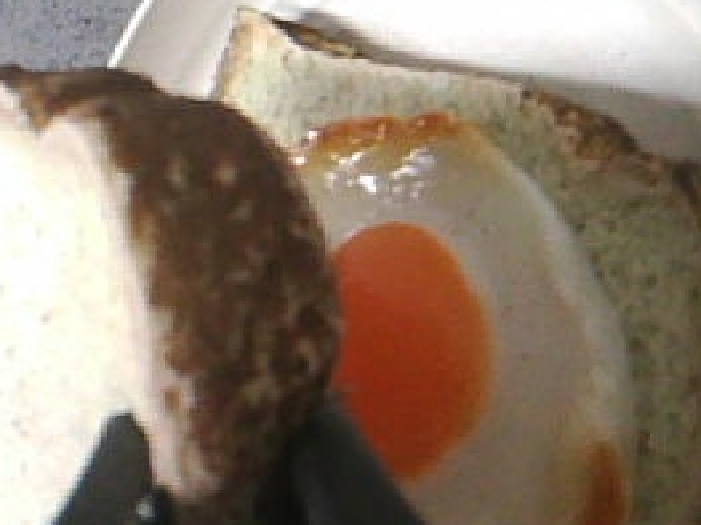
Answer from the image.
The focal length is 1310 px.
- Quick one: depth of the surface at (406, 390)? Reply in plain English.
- The camera is separated from the surface at (406, 390) by 0.198 m.
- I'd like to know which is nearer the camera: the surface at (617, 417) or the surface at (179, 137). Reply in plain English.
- Comparing the surface at (617, 417) with the surface at (179, 137), the nearer to the camera is the surface at (179, 137).
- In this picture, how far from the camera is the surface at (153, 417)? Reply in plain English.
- The distance between the camera and the surface at (153, 417) comes out to 0.102 m.
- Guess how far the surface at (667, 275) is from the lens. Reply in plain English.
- The depth at the surface at (667, 275) is 0.174 m.
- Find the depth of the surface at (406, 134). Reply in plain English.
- The camera is separated from the surface at (406, 134) by 0.214 m.
